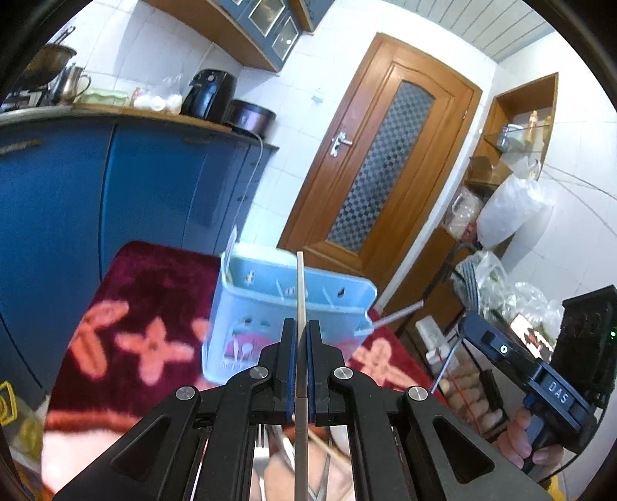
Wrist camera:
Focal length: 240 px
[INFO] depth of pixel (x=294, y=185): 1.57 meters
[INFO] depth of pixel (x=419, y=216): 1.48 meters
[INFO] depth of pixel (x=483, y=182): 0.97 meters
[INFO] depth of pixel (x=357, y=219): 1.57 meters
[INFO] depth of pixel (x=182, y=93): 0.76 meters
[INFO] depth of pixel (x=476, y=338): 0.14 meters
